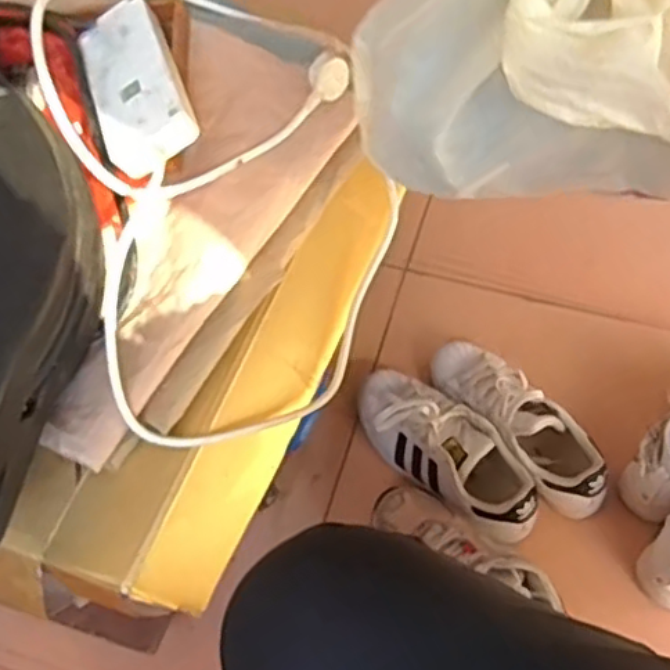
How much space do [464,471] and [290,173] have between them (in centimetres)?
36.1

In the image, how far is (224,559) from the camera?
0.634m

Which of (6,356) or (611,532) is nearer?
(6,356)

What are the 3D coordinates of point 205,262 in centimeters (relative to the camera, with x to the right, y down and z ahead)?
(-10.4, -5.5, 64.8)

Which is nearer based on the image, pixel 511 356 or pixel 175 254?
pixel 175 254

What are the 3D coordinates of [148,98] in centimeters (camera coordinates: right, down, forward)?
(-14.9, -18.6, 66.3)

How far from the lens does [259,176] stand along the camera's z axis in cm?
69.6

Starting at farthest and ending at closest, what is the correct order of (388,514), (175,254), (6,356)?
(388,514), (175,254), (6,356)

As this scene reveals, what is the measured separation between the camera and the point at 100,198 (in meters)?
0.673

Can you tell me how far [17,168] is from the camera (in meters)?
0.585

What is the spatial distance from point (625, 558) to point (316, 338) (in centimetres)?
43.0

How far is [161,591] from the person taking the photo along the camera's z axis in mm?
592

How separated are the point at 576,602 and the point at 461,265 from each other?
0.440 meters

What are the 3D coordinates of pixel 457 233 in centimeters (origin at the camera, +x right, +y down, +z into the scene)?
(16.0, -12.8, 104.9)

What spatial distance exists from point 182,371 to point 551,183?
0.319 m

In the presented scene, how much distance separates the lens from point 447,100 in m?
0.469

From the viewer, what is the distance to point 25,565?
598 millimetres

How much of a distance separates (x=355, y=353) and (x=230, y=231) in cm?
34.9

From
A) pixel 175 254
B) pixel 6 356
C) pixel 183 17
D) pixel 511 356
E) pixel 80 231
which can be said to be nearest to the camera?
pixel 6 356

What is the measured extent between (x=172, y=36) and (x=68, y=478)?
1.322ft

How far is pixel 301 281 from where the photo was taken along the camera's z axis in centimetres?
70.5

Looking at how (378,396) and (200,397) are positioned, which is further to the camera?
(378,396)

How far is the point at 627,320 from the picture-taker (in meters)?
0.976
